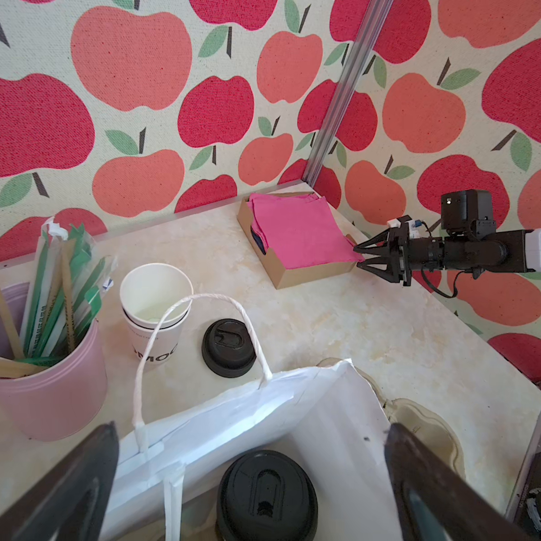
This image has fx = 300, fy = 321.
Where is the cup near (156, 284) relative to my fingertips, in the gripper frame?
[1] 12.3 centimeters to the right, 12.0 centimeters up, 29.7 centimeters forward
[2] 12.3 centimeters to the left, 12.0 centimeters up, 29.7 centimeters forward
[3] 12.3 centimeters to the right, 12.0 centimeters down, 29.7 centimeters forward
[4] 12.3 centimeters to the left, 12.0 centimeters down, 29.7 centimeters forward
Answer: 4
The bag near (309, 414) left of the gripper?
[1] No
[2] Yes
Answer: 1
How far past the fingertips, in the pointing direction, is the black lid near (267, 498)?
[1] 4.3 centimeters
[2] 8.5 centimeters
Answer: 2
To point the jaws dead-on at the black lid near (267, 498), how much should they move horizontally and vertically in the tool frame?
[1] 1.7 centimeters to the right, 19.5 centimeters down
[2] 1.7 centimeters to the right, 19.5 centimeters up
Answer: 1
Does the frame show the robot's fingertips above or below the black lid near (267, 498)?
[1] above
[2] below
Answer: 1
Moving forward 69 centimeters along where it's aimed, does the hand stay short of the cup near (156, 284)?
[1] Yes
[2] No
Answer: 2
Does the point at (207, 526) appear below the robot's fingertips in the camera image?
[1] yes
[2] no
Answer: 1
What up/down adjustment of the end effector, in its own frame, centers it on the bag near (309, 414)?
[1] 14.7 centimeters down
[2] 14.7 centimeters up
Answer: 1
